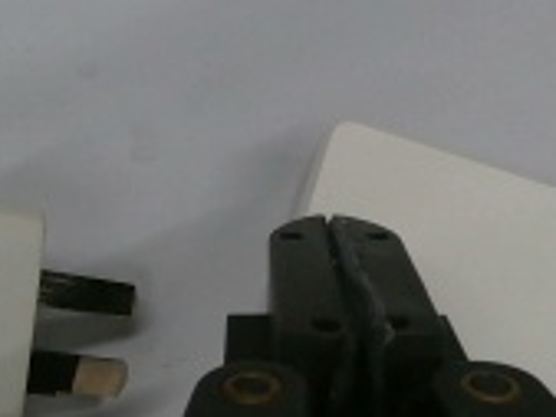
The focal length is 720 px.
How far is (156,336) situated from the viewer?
13.3cm

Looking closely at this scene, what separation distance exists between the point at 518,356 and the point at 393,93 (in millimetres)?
65

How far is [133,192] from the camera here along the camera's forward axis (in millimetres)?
142

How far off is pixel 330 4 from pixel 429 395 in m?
0.108

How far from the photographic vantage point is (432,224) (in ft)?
0.389

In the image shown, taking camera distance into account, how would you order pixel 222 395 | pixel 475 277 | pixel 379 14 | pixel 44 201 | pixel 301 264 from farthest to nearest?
pixel 379 14, pixel 44 201, pixel 475 277, pixel 301 264, pixel 222 395

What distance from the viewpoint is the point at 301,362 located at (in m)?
0.079

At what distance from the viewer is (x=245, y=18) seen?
0.516 ft

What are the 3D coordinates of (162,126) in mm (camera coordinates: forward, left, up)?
(147, 23, 16)

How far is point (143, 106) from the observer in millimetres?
149

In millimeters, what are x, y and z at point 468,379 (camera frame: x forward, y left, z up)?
(74, -20, -18)

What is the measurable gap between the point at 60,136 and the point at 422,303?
0.298 feet

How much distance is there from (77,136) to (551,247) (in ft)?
0.302

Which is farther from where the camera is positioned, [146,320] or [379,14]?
[379,14]

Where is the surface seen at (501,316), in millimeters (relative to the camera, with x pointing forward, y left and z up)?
(114, -36, -18)

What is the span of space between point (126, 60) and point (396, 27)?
59mm

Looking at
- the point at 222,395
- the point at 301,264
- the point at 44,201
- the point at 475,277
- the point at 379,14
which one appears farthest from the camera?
the point at 379,14

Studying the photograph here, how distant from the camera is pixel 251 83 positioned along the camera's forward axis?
0.500 feet

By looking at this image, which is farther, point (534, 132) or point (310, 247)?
point (534, 132)

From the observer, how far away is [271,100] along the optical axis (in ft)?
0.497

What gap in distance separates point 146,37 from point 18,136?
0.034 m

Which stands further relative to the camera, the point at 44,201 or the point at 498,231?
the point at 44,201

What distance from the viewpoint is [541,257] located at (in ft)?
0.388
